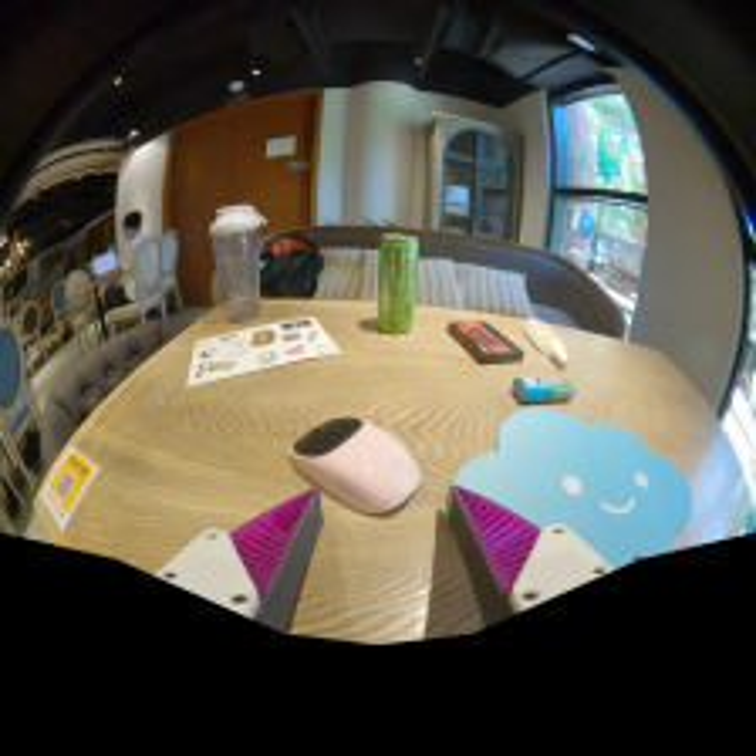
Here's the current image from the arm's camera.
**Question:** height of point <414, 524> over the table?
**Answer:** 0.000 m

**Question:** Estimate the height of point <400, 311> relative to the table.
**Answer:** 0.039 m

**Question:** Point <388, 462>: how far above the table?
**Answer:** 0.027 m

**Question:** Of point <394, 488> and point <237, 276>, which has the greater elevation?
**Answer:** Point <237, 276>

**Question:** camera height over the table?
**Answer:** 0.186 m

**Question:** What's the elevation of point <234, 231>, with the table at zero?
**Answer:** 0.171 m

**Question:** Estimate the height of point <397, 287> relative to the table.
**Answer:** 0.077 m

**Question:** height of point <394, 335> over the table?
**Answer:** 0.000 m

